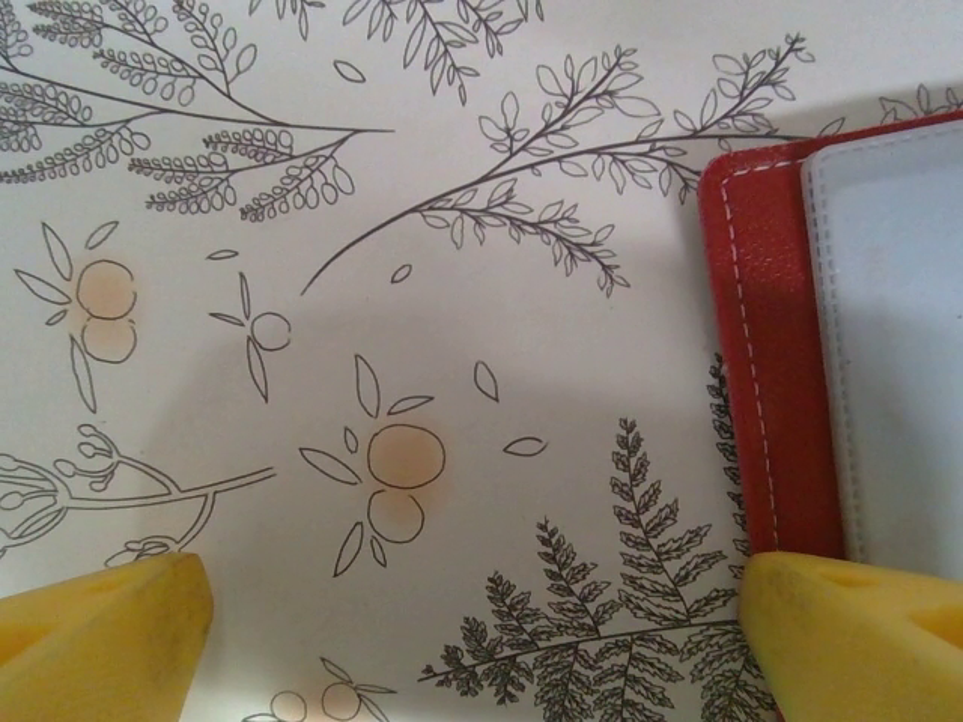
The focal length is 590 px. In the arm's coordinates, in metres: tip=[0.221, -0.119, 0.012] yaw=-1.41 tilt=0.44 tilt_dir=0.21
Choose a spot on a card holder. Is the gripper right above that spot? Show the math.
Card holder: pixel (884, 199)
Where the gripper would land: (498, 571)
Error right in the image ≈ 0.057 m
Error up in the image ≈ 0.058 m
Image right, in the arm's axes = (cos(yaw), sin(yaw)) = (cos(-1.41), sin(-1.41)) = (0.160, -0.987)
Image up, in the arm's axes = (-sin(yaw), cos(yaw)) = (0.987, 0.160)
Move = error right × image right + error up × image up = 0.057 × (0.160, -0.987) + 0.058 × (0.987, 0.160) = (0.066, -0.047) m
New position = tip + move = (0.221, -0.119) + (0.066, -0.047) = (0.287, -0.166) m
Distance to move = √(0.066² + (-0.047)²) = 0.081 m
Lined up (within 0.02 m)? 0.081 ≥ 0.02, so no
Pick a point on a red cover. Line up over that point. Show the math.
Red cover: pixel (750, 188)
Where the gripper would land: (498, 571)
Error right in the image ≈ 0.038 m
Error up in the image ≈ 0.060 m
Image right, in the arm's axes = (cos(yaw), sin(yaw)) = (cos(-1.41), sin(-1.41)) = (0.160, -0.987)
Image up, in the arm's axes = (-sin(yaw), cos(yaw)) = (0.987, 0.160)
Move = error right × image right + error up × image up = 0.038 × (0.160, -0.987) + 0.060 × (0.987, 0.160) = (0.065, -0.028) m
New position = tip + move = (0.221, -0.119) + (0.065, -0.028) = (0.286, -0.147) m
Distance to move = √(0.065² + (-0.028)²) = 0.071 m
Lined up before moving (within 0.02 m)? 0.071 ≥ 0.02, so no
